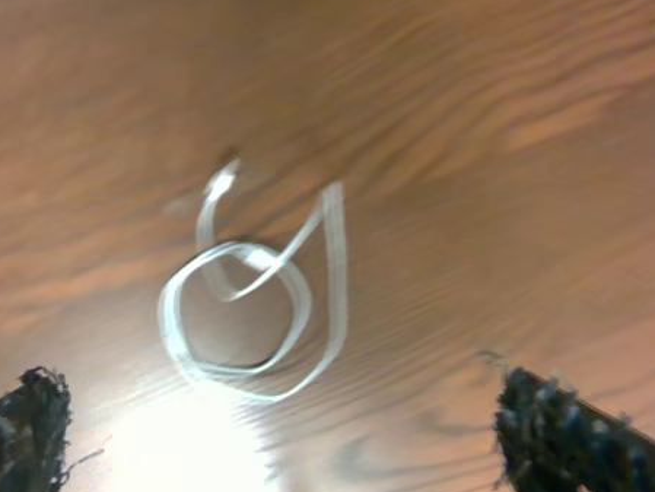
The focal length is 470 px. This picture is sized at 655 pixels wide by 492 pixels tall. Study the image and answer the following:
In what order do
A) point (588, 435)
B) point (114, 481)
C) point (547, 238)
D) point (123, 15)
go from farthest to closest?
point (547, 238) > point (114, 481) > point (123, 15) > point (588, 435)

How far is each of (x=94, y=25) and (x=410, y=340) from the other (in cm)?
34.0

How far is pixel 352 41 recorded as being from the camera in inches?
14.47

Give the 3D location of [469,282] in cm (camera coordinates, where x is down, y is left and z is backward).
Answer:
(3.0, -11.5, -40.5)

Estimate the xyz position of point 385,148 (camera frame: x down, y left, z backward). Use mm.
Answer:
(-77, -45, -380)

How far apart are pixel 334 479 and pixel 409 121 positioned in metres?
0.295

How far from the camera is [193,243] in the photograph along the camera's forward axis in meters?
0.349

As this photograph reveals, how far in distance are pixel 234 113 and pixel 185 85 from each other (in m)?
0.040

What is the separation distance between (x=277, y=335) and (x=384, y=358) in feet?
0.295

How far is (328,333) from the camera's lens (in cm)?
37.9

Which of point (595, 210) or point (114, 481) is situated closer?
point (114, 481)

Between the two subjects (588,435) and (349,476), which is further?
(349,476)

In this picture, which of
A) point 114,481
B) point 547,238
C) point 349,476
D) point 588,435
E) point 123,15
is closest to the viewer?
point 588,435

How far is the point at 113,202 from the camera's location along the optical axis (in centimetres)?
33.3

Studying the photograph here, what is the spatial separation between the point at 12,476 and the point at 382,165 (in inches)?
13.17

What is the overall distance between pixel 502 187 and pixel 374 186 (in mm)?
109

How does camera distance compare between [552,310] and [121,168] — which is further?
[552,310]

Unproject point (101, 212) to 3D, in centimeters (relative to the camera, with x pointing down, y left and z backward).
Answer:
(-2.5, 16.6, -33.1)

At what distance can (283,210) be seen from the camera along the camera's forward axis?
1.193 ft

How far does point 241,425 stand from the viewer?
36.8cm

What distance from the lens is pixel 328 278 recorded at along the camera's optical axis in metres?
0.376

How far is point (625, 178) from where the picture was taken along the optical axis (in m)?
0.432

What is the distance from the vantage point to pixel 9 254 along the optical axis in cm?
31.8
